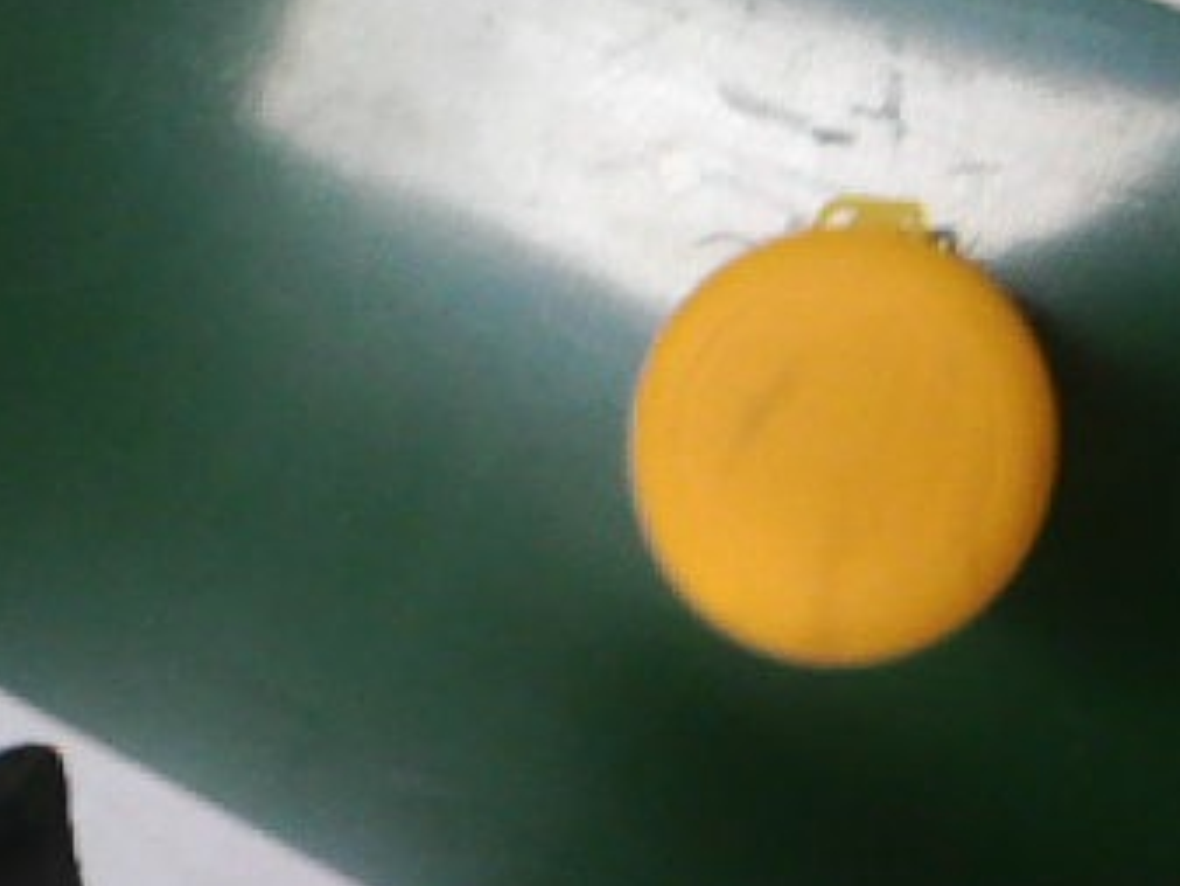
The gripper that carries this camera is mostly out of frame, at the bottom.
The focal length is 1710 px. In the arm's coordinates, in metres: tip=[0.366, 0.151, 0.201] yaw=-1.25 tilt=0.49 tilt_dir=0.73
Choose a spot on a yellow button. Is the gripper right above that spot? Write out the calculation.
Yellow button: pixel (842, 428)
Going straight down, the gripper lands at: (831, 705)
Error right in the image ≈ 0.011 m
Error up in the image ≈ 0.029 m
Image right, in the arm's axes = (cos(yaw), sin(yaw)) = (cos(-1.25), sin(-1.25)) = (0.315, -0.949)
Image up, in the arm's axes = (-sin(yaw), cos(yaw)) = (0.949, 0.315)
Move = error right * image right + error up * image up = 0.011 * (0.315, -0.949) + 0.029 * (0.949, 0.315) = (0.031, -0.001) m
New position = tip + move = (0.366, 0.151) + (0.031, -0.001) = (0.397, 0.150) m
Distance to move = sqrt(0.031^2 + (-0.001)^2) = 0.031 m
Lined up (within 0.02 m)? 0.031 >= 0.02, so no
